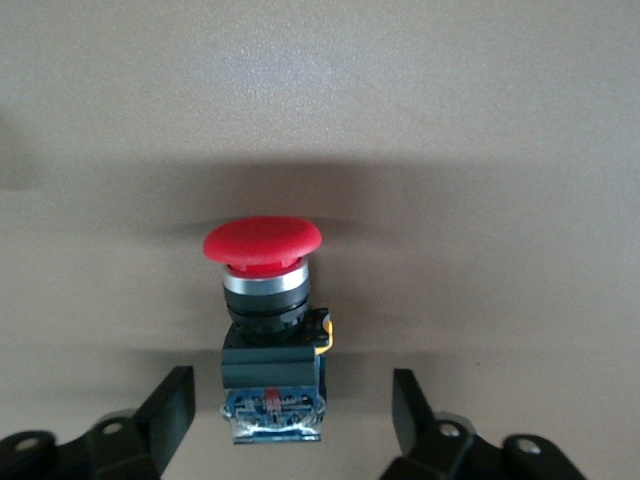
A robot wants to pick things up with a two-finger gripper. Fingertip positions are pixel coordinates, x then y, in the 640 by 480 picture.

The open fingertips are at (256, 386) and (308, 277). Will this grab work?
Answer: No

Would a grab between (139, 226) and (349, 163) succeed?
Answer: No

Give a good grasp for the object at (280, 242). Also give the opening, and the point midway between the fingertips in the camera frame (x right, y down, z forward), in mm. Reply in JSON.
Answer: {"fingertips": [[205, 320], [358, 318]], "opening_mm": 59, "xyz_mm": [-16, 30, 149]}

